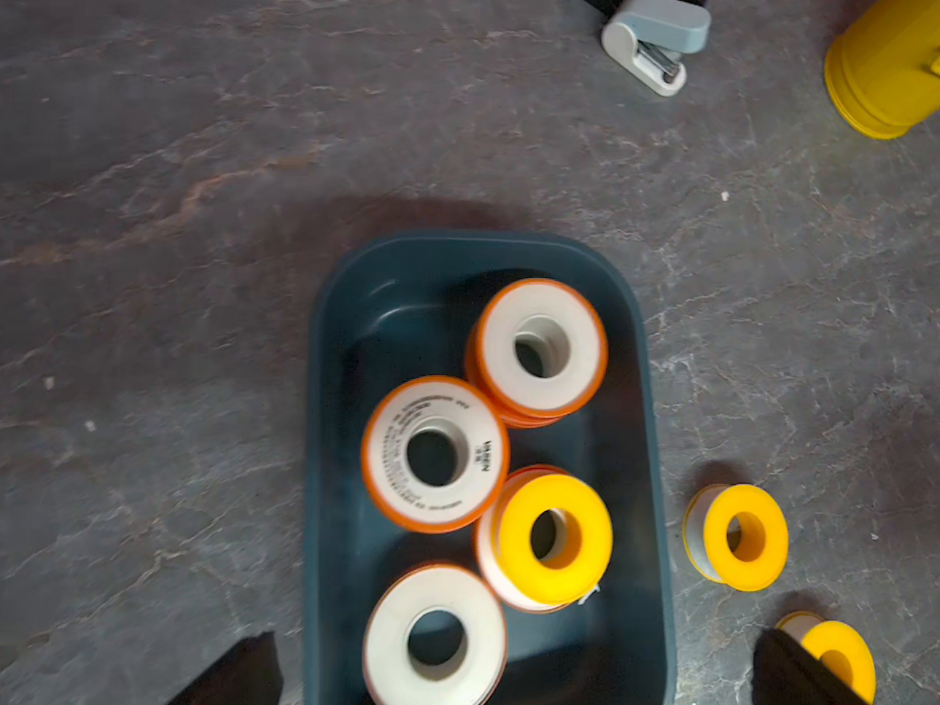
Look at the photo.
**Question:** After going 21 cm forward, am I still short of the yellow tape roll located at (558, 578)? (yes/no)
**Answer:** no

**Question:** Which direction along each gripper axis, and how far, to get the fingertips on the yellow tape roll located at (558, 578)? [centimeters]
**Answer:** right: 2.2 cm / down: 10.0 cm / forward: 10.9 cm

